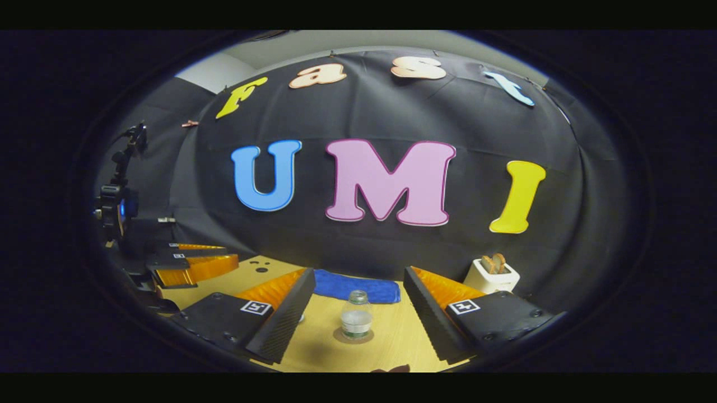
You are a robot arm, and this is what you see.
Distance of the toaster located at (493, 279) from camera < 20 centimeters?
no
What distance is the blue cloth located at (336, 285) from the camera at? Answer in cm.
62.4
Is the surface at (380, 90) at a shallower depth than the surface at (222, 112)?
yes
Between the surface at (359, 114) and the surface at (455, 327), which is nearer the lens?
surface at (455, 327)
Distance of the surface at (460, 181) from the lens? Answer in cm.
52.7
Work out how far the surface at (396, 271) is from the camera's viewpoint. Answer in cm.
65.5
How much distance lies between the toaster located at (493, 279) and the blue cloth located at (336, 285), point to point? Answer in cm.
55.2
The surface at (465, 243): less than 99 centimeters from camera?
yes
